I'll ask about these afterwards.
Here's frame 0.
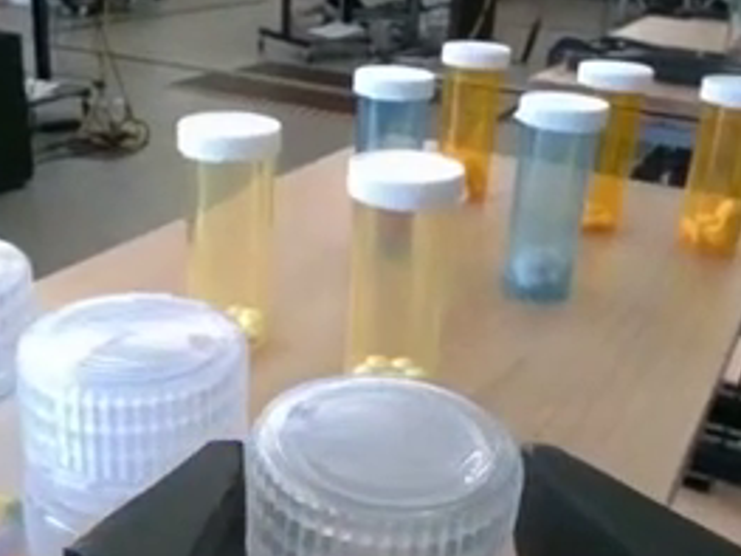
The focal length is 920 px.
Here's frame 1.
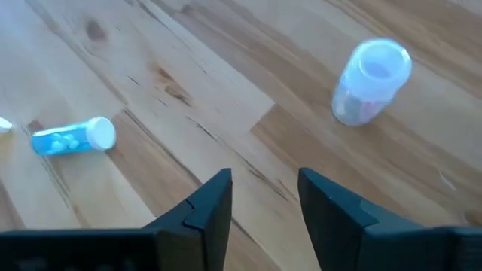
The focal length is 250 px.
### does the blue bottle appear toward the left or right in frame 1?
Left.

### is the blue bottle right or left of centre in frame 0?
Right.

